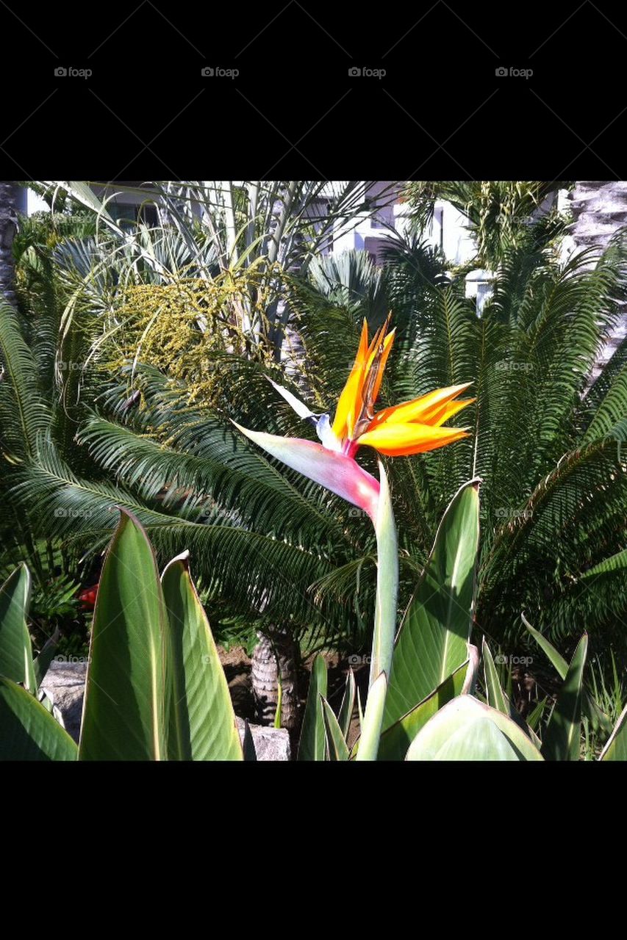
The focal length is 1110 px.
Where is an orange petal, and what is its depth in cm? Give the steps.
Pixel: (352, 388)
Endpoints: (339, 437), (364, 319)
Span in pixels = sqrt((364 - 339)**2 + (437 - 319)**2) = 121 px
Physical span ~ 11.1 cm
Depth = focal length * physical span / span in pixels = 1110 * 11.1 / 121 = 101.8 cm
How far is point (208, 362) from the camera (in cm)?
143.5
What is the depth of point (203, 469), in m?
1.515
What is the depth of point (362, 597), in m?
1.497
